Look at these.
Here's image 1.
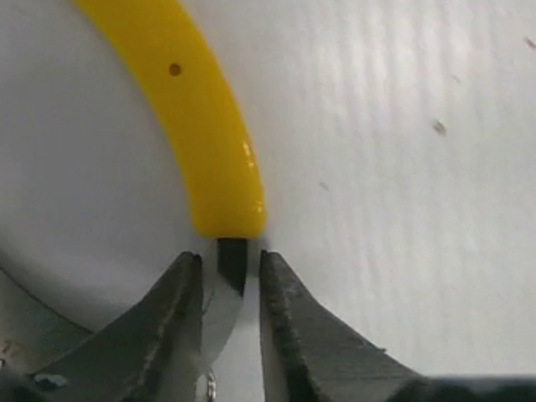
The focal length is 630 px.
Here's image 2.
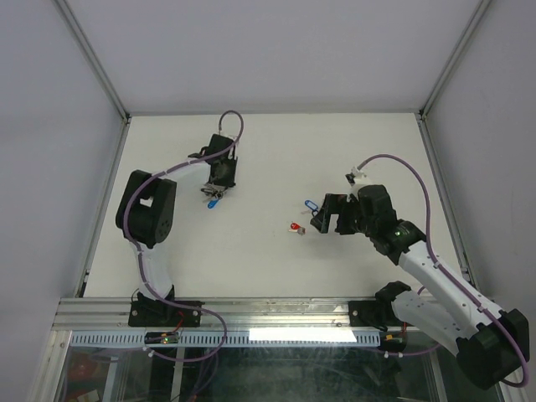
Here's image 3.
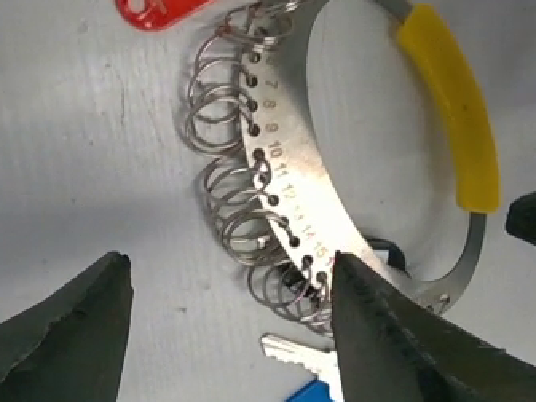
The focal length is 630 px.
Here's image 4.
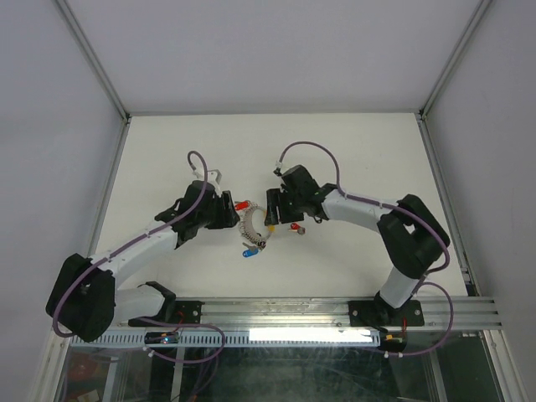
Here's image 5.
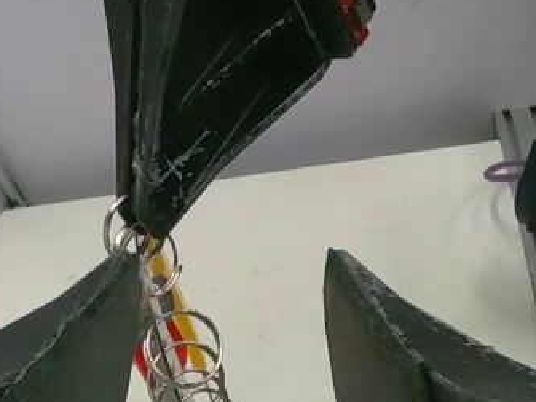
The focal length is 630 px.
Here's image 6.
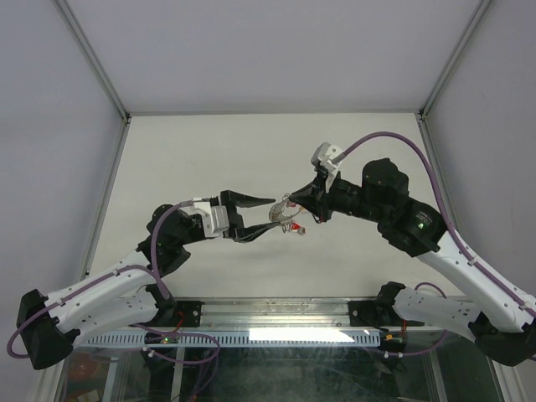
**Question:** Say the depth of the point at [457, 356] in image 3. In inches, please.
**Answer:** approx. 3 inches

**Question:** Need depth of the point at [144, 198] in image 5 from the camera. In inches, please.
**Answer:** approx. 7 inches

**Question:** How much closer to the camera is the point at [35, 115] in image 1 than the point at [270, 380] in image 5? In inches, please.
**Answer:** 16 inches

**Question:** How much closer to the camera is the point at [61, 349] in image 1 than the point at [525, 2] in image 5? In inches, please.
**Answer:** 21 inches

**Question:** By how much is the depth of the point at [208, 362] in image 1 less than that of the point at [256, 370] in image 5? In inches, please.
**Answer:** 15 inches

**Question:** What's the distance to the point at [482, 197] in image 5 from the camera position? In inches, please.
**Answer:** approx. 26 inches

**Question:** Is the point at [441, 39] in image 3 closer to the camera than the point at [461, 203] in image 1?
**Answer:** no

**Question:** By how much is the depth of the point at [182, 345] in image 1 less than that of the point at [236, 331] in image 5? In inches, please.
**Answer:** 20 inches

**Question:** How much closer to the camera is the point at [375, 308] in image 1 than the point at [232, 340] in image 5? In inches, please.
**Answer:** 17 inches

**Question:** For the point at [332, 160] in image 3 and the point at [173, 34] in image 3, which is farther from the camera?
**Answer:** the point at [332, 160] in image 3

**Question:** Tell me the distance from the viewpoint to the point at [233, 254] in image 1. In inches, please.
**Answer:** approx. 6 inches

